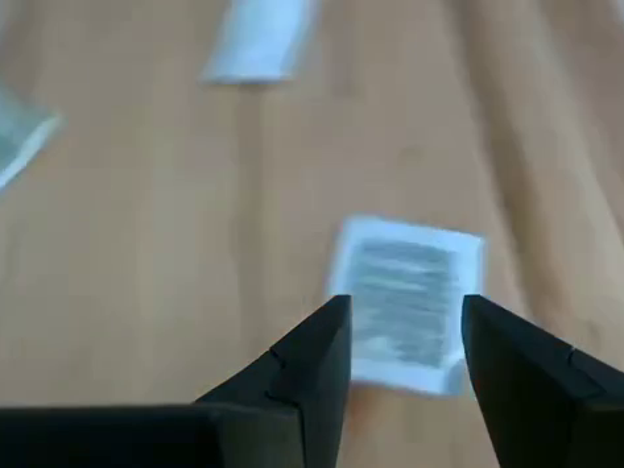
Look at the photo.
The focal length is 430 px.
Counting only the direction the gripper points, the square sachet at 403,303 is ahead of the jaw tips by 33 mm.
